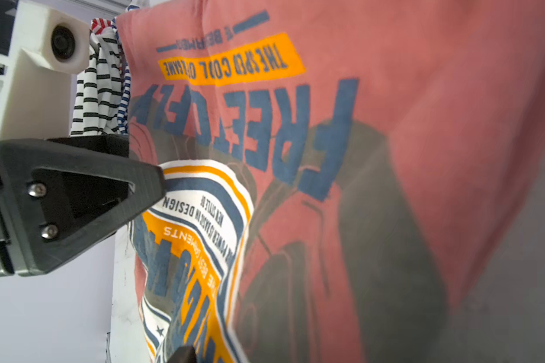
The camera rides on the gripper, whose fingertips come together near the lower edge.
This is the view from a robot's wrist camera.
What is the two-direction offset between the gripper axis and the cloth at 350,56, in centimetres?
right 2.1, then up 8.4
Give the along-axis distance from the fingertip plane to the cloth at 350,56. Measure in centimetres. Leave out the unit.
1.7
